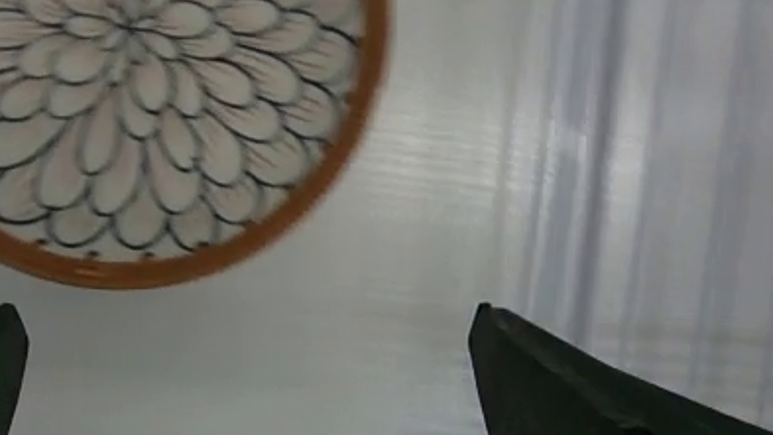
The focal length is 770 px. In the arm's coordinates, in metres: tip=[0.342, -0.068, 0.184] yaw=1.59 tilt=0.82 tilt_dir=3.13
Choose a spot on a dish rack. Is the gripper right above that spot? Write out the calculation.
Dish rack: pixel (707, 109)
Going straight down, the gripper lands at: (248, 258)
Gap right in the picture ≈ 0.195 m
Gap up in the picture ≈ 0.058 m
Picture right, in the arm's axes = (cos(yaw), sin(yaw)) = (cos(1.59), sin(1.59)) = (-0.019, 1.000)
Picture up, in the arm's axes = (-sin(yaw), cos(yaw)) = (-1.000, -0.019)
Move = gap right × picture right + gap up × picture up = 0.195 × (-0.019, 1.000) + 0.058 × (-1.000, -0.019) = (-0.062, 0.194) m
New position = tip + move = (0.342, -0.068) + (-0.062, 0.194) = (0.280, 0.126) m
Distance to move = √((-0.062)² + 0.194²) = 0.204 m
Lined up (within 0.02 m)? 0.204 ≥ 0.02, so no
